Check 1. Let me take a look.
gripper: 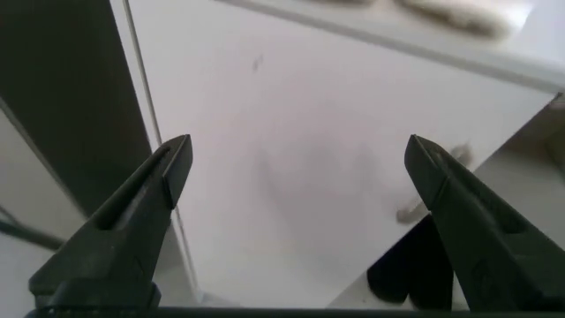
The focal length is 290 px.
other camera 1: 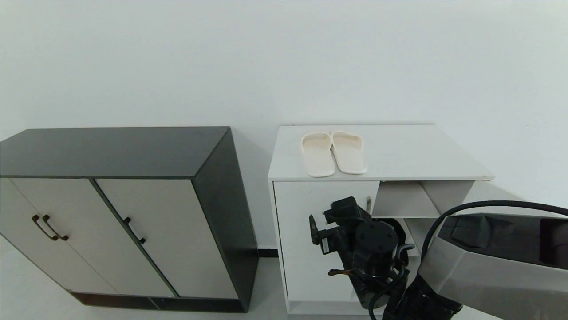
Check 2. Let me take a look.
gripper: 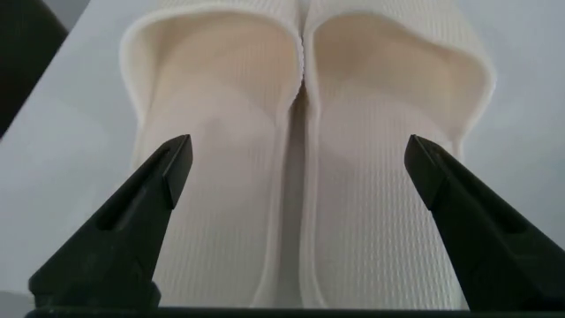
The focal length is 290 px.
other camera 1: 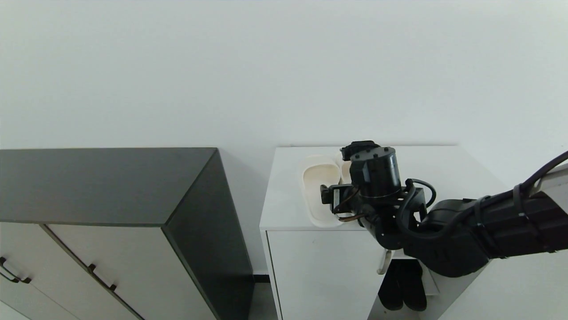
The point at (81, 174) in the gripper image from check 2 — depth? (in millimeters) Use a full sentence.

The point at (81, 174) in the gripper image from check 2 lies at roughly 212 mm from the camera.

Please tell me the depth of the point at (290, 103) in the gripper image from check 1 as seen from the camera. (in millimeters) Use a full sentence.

The point at (290, 103) in the gripper image from check 1 lies at roughly 242 mm from the camera.

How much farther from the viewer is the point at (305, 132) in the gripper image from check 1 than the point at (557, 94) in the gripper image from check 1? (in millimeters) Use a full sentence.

Relative to the point at (557, 94) in the gripper image from check 1, the point at (305, 132) in the gripper image from check 1 is further back by 84 mm.

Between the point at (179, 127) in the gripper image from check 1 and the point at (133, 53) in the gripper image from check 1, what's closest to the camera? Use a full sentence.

Weighing the point at (179, 127) in the gripper image from check 1 against the point at (133, 53) in the gripper image from check 1 for camera distance, the nearer is the point at (133, 53) in the gripper image from check 1.

